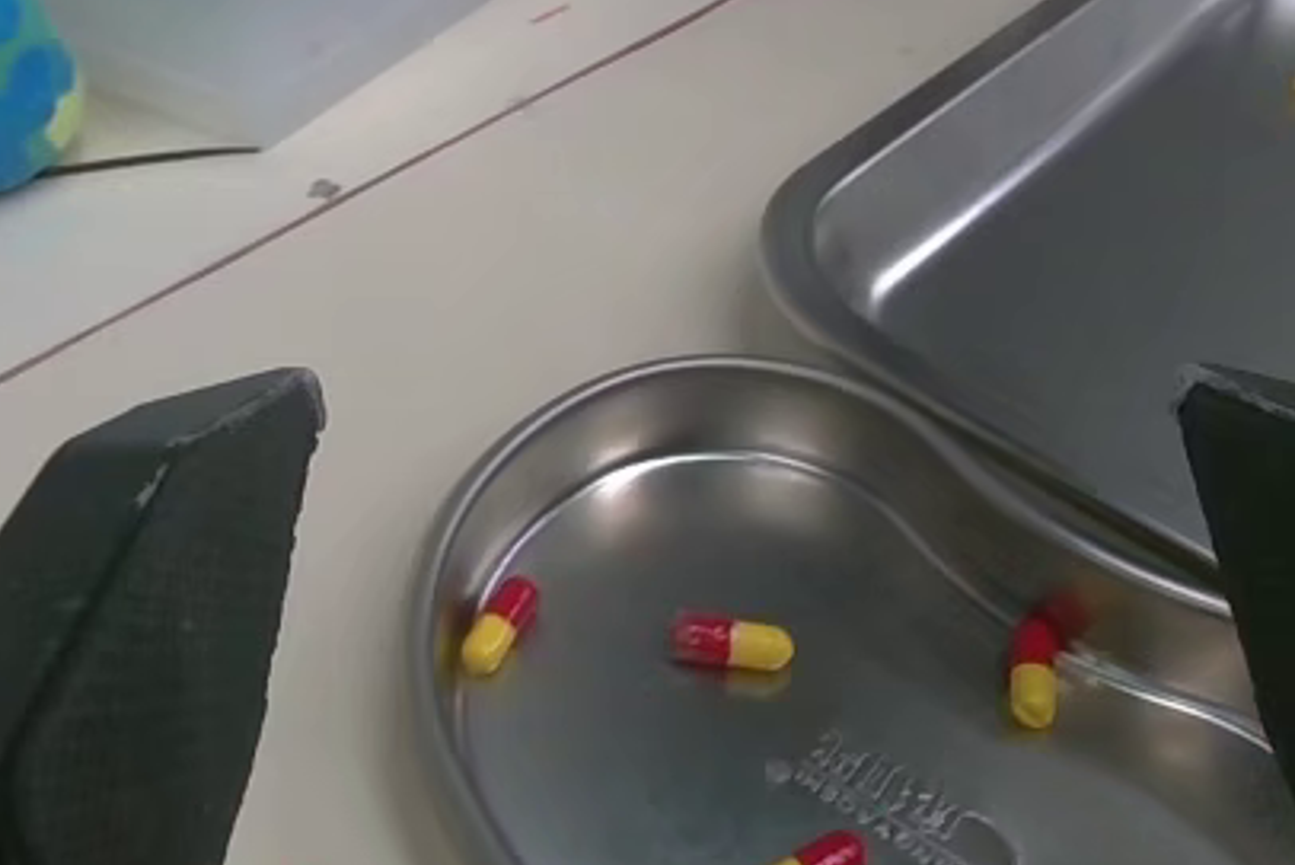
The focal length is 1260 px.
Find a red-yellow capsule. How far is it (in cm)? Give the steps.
Pixel: (706, 643)
Opposite edges: (670, 636), (794, 650)
Size in the image = √((794 − 670)² + (650 − 636)²) = 125 px
Physical size ≈ 2.1 cm
Distance = focal length × physical size ÷ size in the image = 1260 × 2.1 ÷ 125 = 21.2 cm
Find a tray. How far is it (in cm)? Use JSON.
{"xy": [1108, 205], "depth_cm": 31.6}
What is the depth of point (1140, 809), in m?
0.19
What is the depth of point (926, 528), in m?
0.23
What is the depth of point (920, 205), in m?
0.31
